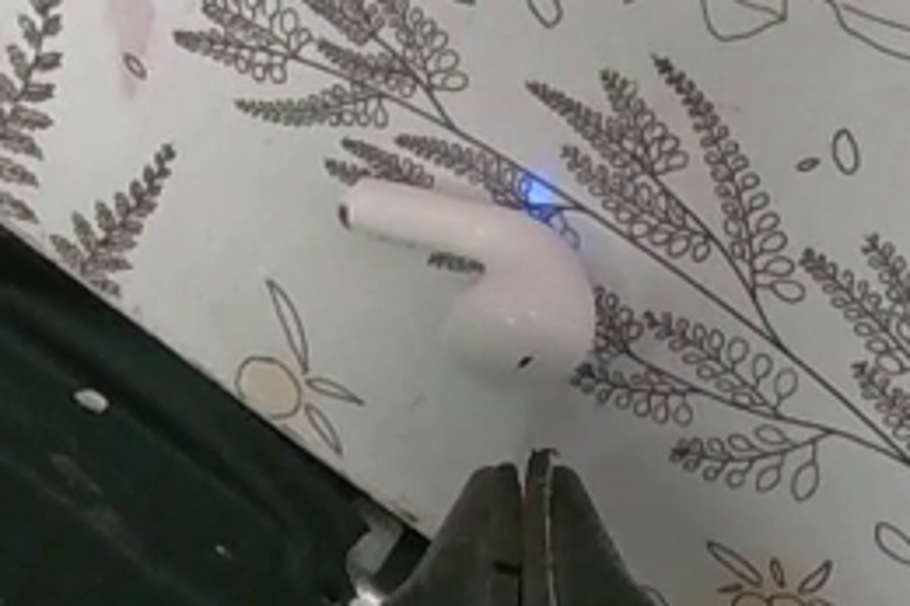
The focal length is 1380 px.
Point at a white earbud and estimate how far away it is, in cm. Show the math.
Location: (526, 317)
Opposite edges: (394, 182), (575, 363)
Span in the image = √((575 − 394)² + (363 − 182)²) = 256 px
Actual span ≈ 2.8 cm
Distance = focal length × actual span / span in the image = 1380 × 2.8 / 256 = 15.1 cm
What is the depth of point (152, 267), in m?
0.165
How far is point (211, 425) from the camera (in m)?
0.172
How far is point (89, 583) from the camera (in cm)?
18.3
